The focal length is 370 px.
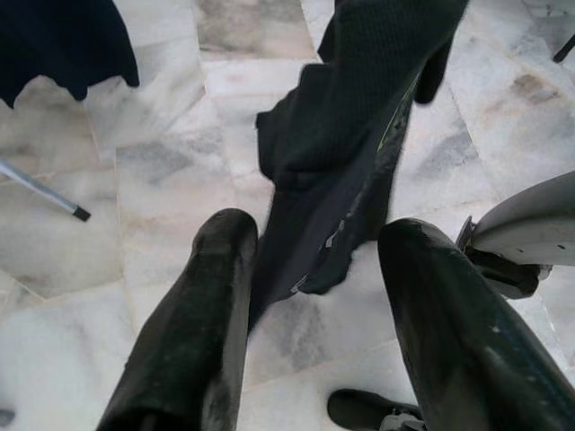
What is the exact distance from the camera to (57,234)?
2.635ft

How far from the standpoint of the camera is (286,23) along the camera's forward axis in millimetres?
1017

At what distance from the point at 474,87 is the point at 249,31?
2.031ft

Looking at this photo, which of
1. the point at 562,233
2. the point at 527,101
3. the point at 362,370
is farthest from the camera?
the point at 527,101

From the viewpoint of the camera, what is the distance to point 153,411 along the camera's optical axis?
6.1 centimetres

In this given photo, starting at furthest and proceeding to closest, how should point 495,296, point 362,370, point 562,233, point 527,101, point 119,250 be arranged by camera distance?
1. point 527,101
2. point 119,250
3. point 362,370
4. point 562,233
5. point 495,296

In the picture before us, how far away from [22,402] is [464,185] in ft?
3.307

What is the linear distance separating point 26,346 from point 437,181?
93.2cm

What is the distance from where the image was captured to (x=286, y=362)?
69.7 centimetres

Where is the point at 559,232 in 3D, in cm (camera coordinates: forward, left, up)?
(29.9, -22.2, -1.4)

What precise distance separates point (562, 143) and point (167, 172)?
0.950 metres

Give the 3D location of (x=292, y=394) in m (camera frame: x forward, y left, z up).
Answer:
(0.675, -0.005, -0.334)

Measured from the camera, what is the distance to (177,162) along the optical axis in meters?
0.866

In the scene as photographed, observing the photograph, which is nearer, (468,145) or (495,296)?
(495,296)

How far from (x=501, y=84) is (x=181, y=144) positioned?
2.718ft

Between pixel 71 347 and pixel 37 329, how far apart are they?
83 millimetres

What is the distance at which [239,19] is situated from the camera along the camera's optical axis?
102.4 cm

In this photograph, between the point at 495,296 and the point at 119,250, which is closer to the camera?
the point at 495,296

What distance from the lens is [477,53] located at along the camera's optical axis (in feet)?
3.196

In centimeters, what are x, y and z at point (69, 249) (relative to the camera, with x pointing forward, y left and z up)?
(79.0, 47.9, -7.5)

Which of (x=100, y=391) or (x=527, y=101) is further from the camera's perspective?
(x=527, y=101)

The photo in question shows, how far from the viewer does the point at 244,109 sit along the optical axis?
916mm

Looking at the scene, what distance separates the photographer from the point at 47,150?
88.5 cm
